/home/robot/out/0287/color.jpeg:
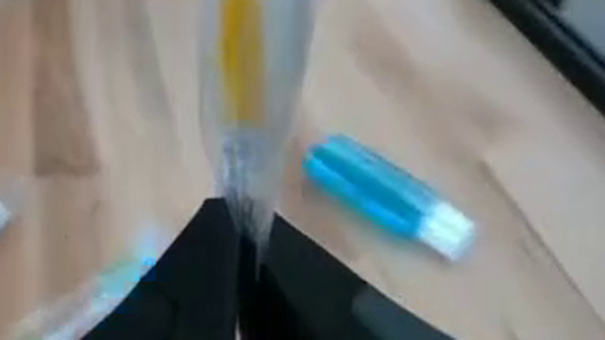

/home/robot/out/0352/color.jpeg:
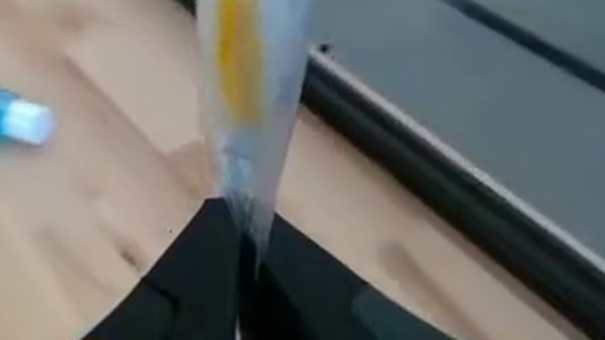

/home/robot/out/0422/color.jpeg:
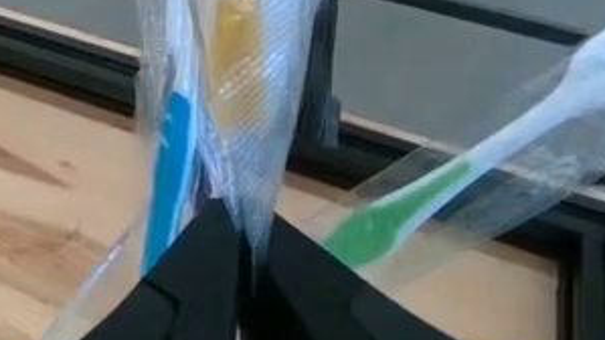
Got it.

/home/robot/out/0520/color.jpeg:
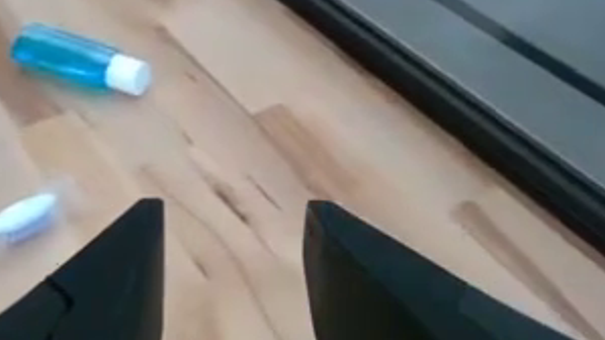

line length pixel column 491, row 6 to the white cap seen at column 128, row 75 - 2.053 m
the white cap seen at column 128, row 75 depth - 0.393 m
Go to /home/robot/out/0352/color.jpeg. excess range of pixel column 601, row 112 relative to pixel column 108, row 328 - 1.745 m
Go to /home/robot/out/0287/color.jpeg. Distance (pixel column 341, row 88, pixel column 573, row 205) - 0.151 m
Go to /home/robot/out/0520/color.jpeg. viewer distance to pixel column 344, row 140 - 0.405 m
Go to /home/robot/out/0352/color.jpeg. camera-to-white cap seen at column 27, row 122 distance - 0.351 m
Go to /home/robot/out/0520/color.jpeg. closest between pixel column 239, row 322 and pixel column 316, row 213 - Pixel column 316, row 213
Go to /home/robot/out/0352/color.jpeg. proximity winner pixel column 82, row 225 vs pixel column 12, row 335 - Pixel column 12, row 335
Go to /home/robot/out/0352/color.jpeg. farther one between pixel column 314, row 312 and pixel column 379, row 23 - Pixel column 379, row 23
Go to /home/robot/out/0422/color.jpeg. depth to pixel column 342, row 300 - 0.074 m
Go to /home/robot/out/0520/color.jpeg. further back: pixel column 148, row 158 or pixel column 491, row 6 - Pixel column 491, row 6
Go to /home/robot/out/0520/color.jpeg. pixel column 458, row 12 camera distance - 2.195 m
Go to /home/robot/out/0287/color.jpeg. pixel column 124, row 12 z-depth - 0.483 m
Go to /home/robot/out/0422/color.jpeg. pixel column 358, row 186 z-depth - 0.280 m
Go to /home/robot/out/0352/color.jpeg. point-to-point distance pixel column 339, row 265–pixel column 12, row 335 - 0.252 m
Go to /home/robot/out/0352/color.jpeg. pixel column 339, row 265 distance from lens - 0.084 m
